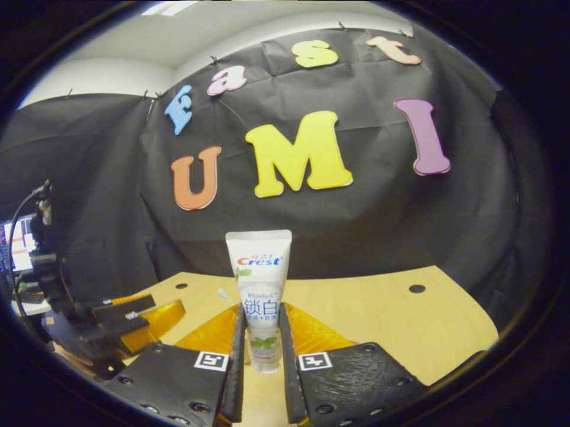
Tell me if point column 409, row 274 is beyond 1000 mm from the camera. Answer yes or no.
No.

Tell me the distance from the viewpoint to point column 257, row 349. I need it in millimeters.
121 mm.

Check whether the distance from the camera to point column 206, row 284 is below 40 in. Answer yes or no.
Yes.

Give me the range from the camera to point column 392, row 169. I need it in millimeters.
521 mm.

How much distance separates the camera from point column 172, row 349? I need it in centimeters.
5.4 cm.

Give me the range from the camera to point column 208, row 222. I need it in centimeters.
78.5 cm.

